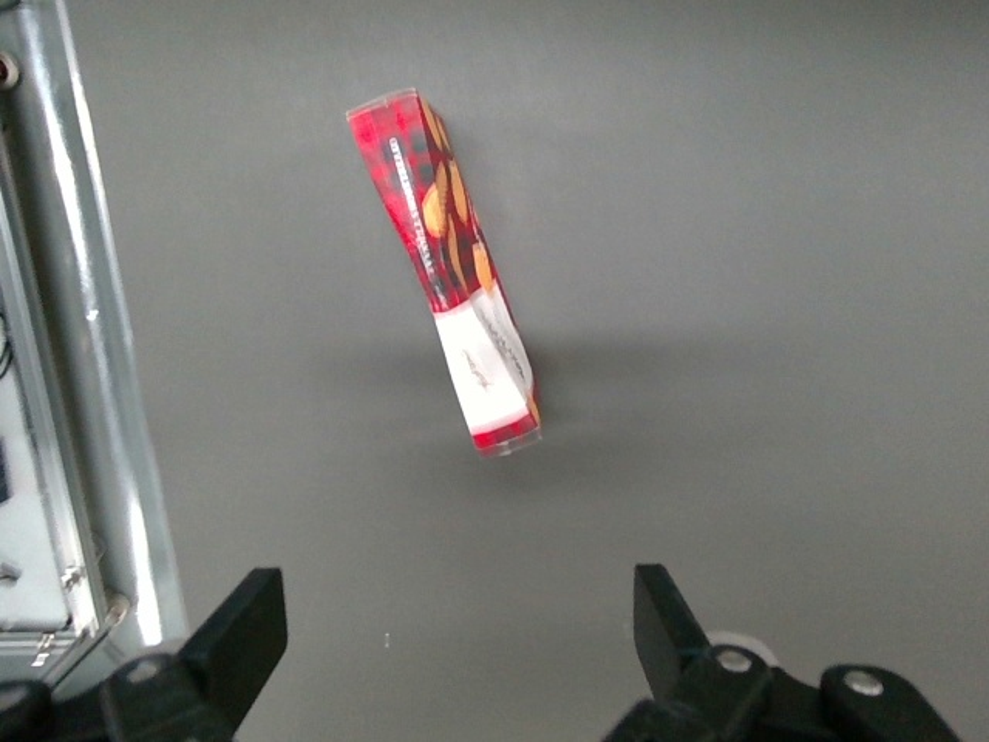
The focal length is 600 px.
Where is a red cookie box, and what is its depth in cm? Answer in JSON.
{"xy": [445, 271], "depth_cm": 34.3}
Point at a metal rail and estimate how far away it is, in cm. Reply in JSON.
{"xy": [85, 340], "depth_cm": 46.2}
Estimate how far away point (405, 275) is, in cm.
44.7
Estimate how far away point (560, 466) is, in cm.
48.3
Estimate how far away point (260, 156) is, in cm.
42.7
